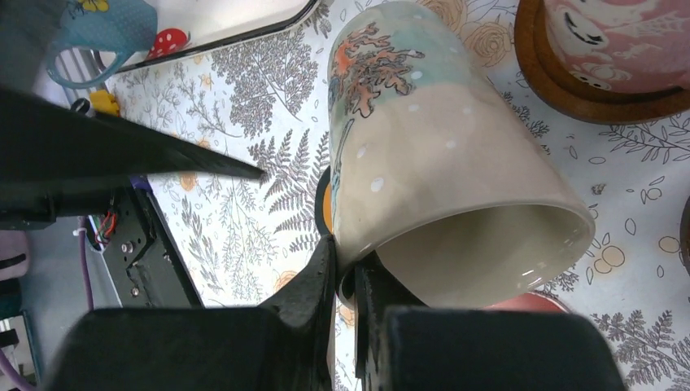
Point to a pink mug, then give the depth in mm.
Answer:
[619, 40], 115 mm

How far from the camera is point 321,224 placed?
28.6 centimetres

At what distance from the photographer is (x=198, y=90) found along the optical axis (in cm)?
35.9

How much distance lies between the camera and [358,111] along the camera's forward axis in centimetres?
13.8

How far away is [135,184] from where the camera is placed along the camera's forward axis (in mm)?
413

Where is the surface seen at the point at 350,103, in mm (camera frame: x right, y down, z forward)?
(1, -40, 145)

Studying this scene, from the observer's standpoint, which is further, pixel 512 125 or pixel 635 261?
pixel 635 261

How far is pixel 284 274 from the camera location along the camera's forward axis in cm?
30.8

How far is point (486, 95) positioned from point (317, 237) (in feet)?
0.631

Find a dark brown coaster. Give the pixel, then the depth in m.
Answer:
(553, 90), 0.191 m

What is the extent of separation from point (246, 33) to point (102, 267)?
37.6cm

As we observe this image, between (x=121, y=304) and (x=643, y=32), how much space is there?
0.539 metres

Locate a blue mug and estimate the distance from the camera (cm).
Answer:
[98, 32], 33.8 cm

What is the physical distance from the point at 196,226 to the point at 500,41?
0.321m

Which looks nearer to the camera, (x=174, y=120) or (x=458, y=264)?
(x=458, y=264)

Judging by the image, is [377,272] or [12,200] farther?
[12,200]

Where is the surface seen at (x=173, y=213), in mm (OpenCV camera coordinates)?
(-193, 15, 387)

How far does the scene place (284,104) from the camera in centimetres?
30.1

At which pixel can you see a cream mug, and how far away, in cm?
(431, 162), 10.6 cm

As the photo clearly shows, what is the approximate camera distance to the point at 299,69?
0.292m

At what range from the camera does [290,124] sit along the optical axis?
299mm
